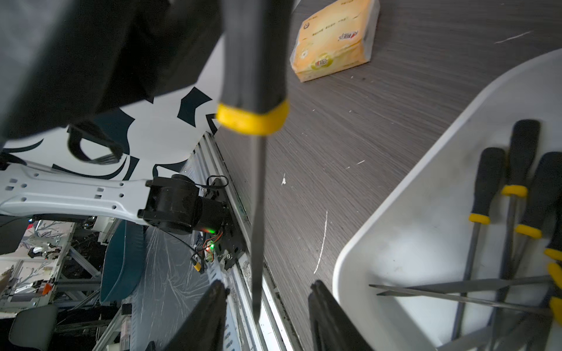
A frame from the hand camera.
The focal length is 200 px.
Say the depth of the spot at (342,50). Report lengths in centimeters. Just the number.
28.7
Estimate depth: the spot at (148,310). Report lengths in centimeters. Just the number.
52.3
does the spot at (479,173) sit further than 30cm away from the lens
No.
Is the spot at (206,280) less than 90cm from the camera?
Yes.
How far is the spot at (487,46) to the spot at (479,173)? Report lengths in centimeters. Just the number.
14.1
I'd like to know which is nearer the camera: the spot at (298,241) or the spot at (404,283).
spot at (404,283)
